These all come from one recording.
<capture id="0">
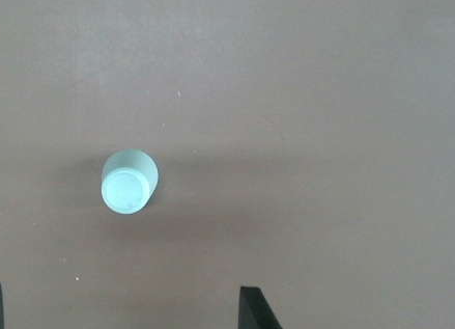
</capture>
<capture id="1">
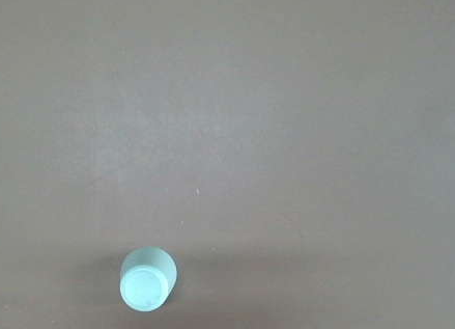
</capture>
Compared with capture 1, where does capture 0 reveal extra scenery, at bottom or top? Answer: Bottom
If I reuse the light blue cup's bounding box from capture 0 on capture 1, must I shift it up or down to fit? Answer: Down
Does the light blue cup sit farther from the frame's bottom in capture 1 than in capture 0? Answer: No
